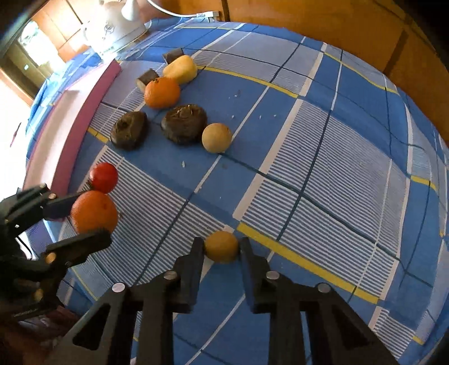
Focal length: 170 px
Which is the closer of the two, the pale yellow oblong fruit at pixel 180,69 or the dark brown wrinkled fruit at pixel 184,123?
That's the dark brown wrinkled fruit.
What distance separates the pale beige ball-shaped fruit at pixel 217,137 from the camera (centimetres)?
Close to 13.5 cm.
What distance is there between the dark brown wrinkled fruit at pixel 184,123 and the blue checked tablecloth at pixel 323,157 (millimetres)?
Just about 131 mm.
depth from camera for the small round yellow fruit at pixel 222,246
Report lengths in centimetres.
About 10.8 cm.
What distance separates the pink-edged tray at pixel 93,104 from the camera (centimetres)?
18.6 cm, roughly.
